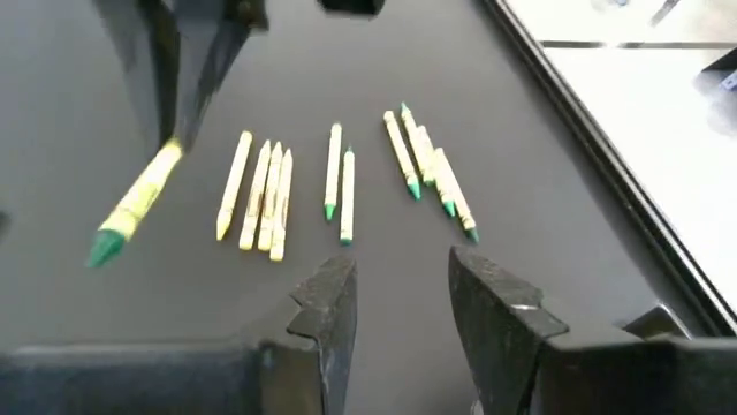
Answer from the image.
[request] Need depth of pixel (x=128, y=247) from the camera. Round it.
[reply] 24 cm
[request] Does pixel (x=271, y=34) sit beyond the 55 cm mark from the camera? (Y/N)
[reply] N
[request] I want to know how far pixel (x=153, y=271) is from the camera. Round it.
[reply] 23 cm
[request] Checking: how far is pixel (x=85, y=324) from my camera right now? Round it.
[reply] 21 cm
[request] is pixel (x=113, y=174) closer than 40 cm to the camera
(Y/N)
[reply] Y
